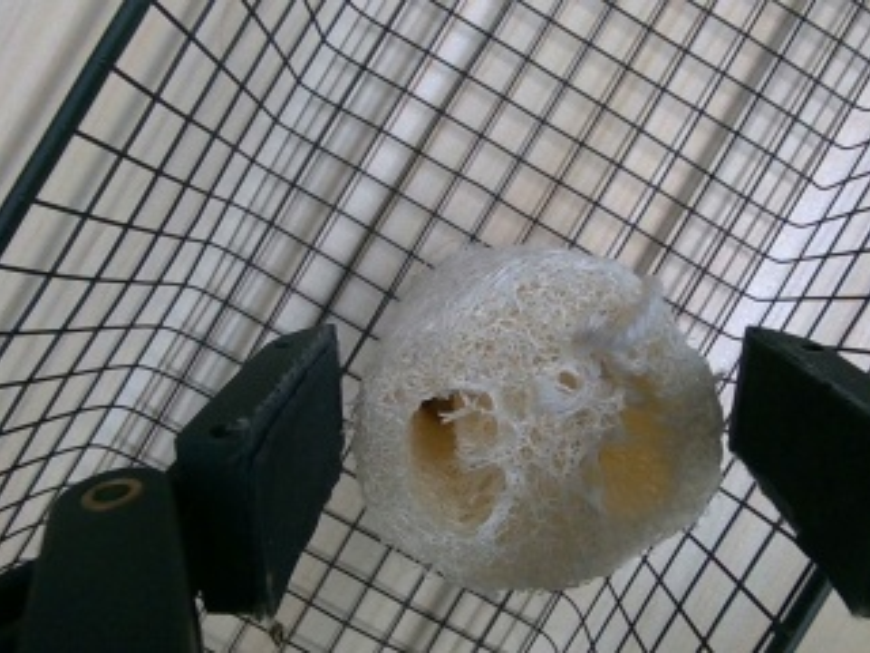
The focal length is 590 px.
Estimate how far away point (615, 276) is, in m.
0.074
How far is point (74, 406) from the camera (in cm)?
16.9
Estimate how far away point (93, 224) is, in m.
0.167
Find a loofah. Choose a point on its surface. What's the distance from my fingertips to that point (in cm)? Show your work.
Where the fingertips would meet: pixel (537, 366), depth ≈ 11.4 cm
Loofah: pixel (536, 414), depth ≈ 9.3 cm
Ahead = object depth − fingertip depth = 9.3 − 11.4 = -2.1 cm
Right of the fingertips ≈ -0.2 cm
Down from the fingertips ≈ 0.6 cm
Straight-line distance = √(ahead² + right² + down²) = √((-2.1)² + (-0.2)² + 0.6²) = 2.2 cm
